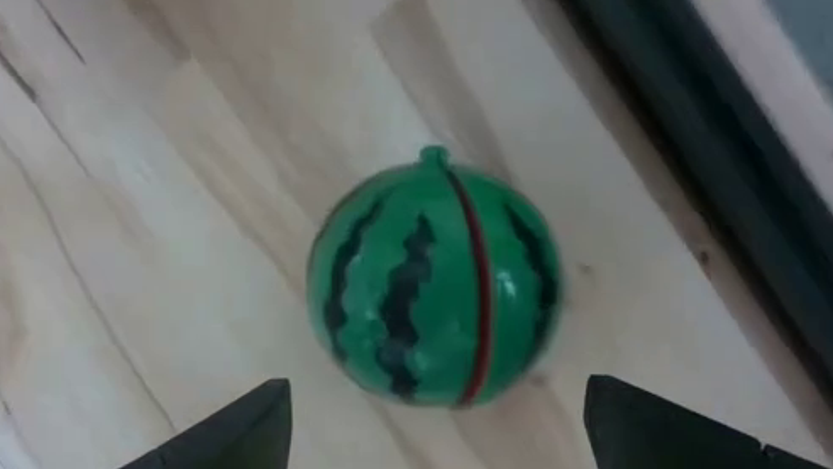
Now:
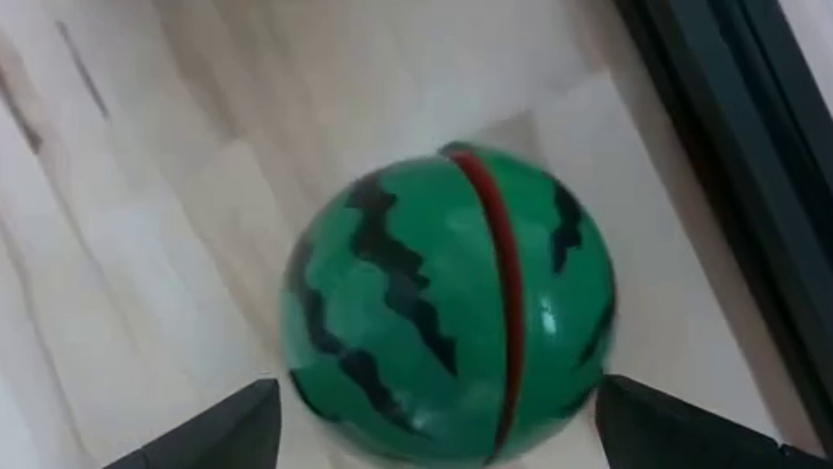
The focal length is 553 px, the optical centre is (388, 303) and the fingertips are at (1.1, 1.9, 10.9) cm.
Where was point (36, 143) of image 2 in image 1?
[33, 95]
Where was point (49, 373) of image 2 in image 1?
[79, 281]
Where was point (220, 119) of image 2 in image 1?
[172, 44]
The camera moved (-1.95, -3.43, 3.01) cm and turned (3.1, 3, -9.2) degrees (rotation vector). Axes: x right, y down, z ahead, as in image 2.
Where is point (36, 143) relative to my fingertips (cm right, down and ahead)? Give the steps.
Match in image 1: (33, 95)
Lens distortion: small
Corrected for the turn = (33, 95) rotated by (-3.1, -3, 9.2) degrees = (36, 65)
Parallax in y = 65 - 143 = -78 px
Pixels from centre = 65 - 303 = -238 px
Depth = (focal length · move down - pixels from centre · move ahead) / parallax = (553 · (-3.43) - (-238) · 3.01) / (-78) = (-1896.79 - (-716.38)) / (-78) = -1180.41 / (-78) = 15.1 cm
Right of the camera = (x - centre x) · depth / focal length = (36 - 388) · 15.1 / 553 = -9.6 cm
Down from the camera = (y - centre y) · depth / focal length = (143 - 303) · 15.1 / 553 = -4.4 cm
Offset = (right, down, depth) - fingertips = (-9.6, -4.4, 15.1) - (1.1, 1.9, 10.9) = (-10.7, -6.3, 4.2) cm
Between the fingers? no
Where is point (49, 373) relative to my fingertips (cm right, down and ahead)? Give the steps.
Match in image 1: (79, 281)
Lens distortion: small
Corrected for the turn = (79, 281) rotated by (-3.1, -3, 9.2) degrees = (46, 258)
Parallax in y = 258 - 373 = -115 px
Pixels from centre = 258 - 303 = -45 px
Depth = (focal length · move down - pixels from centre · move ahead) / parallax = (553 · (-3.43) - (-45) · 3.01) / (-115) = (-1896.79 - (-135.45)) / (-115) = -1761.34 / (-115) = 15.3 cm
Right of the camera = (x - centre x) · depth / focal length = (49 - 388) · 15.3 / 553 = -9.4 cm
Down from the camera = (y - centre y) · depth / focal length = (373 - 303) · 15.3 / 553 = 1.9 cm
Offset = (right, down, depth) - fingertips = (-9.4, 1.9, 15.3) - (1.1, 1.9, 10.9) = (-10.5, 0.0, 4.4) cm
Between the fingers? no
